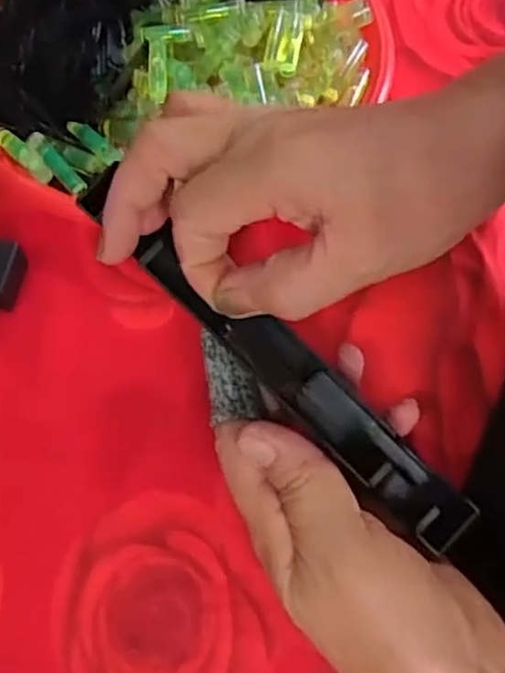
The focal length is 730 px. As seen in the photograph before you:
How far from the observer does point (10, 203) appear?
385mm

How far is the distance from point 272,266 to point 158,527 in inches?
5.48

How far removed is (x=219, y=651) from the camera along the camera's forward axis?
12.30 inches

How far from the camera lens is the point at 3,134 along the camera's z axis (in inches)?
14.85

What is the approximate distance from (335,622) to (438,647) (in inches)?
1.26

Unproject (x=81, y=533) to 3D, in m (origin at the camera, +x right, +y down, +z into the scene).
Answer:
(-0.076, 0.085, 0.328)

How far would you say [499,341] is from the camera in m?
0.394

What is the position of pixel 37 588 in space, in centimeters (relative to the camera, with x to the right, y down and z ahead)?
(-9.2, 10.6, 31.9)

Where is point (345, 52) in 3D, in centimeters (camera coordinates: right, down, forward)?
(5.4, -16.3, 40.7)

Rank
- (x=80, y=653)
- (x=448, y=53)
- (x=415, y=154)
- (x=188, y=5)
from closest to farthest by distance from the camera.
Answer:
(x=415, y=154) → (x=80, y=653) → (x=188, y=5) → (x=448, y=53)

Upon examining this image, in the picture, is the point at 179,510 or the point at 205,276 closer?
the point at 205,276

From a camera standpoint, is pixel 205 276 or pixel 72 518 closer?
pixel 205 276

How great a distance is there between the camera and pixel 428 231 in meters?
0.246

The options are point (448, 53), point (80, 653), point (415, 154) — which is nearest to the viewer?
point (415, 154)

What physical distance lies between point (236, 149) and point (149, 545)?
180 mm

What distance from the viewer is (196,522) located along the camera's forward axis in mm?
333

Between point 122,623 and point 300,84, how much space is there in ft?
0.925

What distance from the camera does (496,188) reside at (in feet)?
0.808

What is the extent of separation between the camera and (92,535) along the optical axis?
1.074 ft

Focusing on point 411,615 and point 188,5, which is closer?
point 411,615

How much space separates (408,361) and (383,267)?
12.3 centimetres

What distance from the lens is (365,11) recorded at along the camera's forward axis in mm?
413

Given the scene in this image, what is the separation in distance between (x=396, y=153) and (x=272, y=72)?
186 mm
